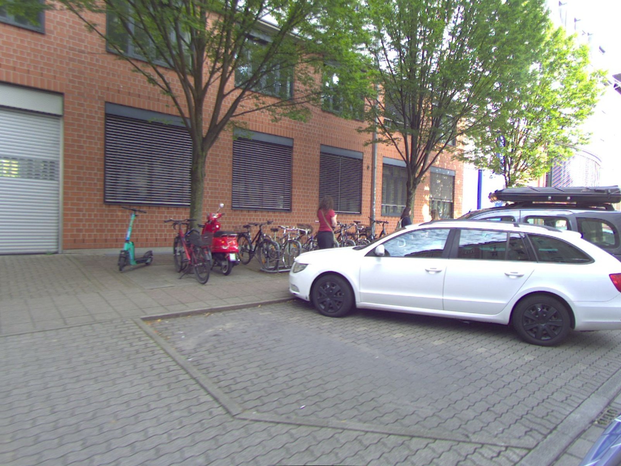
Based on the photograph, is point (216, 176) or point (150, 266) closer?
point (150, 266)

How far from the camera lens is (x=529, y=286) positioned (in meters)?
4.77

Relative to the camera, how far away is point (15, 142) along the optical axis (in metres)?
8.98

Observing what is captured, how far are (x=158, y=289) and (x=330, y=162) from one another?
9.79 meters

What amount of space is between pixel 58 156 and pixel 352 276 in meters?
8.19

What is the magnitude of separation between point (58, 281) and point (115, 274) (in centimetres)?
98

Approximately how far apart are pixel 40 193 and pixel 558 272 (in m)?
10.7

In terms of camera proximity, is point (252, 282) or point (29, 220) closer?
point (252, 282)

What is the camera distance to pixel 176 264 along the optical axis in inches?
318

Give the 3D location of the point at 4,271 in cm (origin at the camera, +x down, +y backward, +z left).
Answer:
(67, -709, 553)

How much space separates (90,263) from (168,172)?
373cm

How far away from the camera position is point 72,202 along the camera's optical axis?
956cm

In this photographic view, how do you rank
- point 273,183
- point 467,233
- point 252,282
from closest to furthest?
point 467,233
point 252,282
point 273,183

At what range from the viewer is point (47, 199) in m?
9.42

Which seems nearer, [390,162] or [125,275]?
[125,275]

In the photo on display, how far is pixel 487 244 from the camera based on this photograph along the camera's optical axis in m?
5.06

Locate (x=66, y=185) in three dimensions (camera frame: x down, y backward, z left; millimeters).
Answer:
(-1111, -9461, 5921)

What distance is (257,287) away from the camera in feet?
22.9

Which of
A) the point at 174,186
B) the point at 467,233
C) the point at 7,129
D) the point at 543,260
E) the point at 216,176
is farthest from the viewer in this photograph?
the point at 216,176

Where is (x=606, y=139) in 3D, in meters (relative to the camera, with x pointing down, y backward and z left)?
(-9.26, -38.95, -30.49)

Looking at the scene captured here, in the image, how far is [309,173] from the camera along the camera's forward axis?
46.5 ft

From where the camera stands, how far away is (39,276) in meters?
6.96

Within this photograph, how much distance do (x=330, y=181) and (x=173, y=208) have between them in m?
6.21
